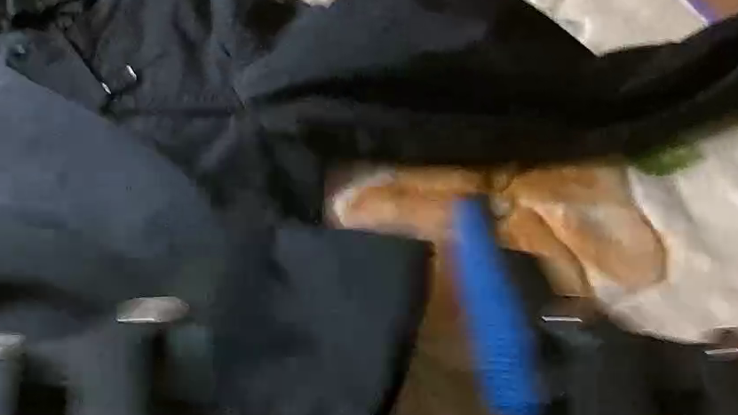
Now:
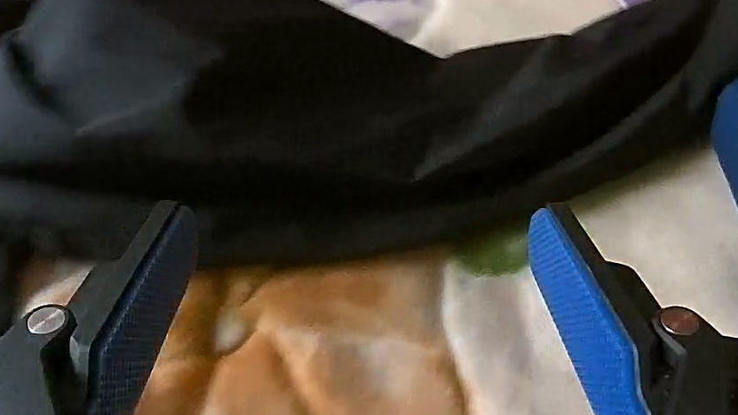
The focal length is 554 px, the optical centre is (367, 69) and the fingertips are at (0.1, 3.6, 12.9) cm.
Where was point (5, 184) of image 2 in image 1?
[327, 102]
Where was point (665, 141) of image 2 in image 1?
out of view
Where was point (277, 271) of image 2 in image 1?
[523, 168]
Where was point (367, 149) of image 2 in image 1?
[590, 77]
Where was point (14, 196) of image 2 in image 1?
[337, 111]
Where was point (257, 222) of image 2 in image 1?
[517, 134]
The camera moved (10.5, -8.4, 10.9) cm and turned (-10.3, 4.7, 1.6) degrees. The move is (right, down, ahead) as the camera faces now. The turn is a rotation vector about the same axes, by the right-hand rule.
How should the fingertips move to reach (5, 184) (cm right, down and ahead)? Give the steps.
In image 1: (327, 102)
Lens distortion: too large to triangulate
Depth ≈ 19.0 cm
Right of the camera ≈ -15.0 cm
Down from the camera ≈ 4.8 cm
From the fingertips = (right, down, depth) − fingertips = (-15.0, 4.8, 19.0) − (0.1, 3.6, 12.9) = (-15.1, 1.2, 6.1) cm
Between the fingers? no
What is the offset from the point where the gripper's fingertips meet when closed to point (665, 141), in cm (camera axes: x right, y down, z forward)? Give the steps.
In image 1: out of view, so can't triangulate
Depth ≈ 24.2 cm
Right of the camera ≈ 14.7 cm
Down from the camera ≈ 3.6 cm
From the fingertips = (right, down, depth) − fingertips = (14.7, 3.6, 24.2) − (0.1, 3.6, 12.9) = (14.6, 0.0, 11.3) cm
Between the fingers? no
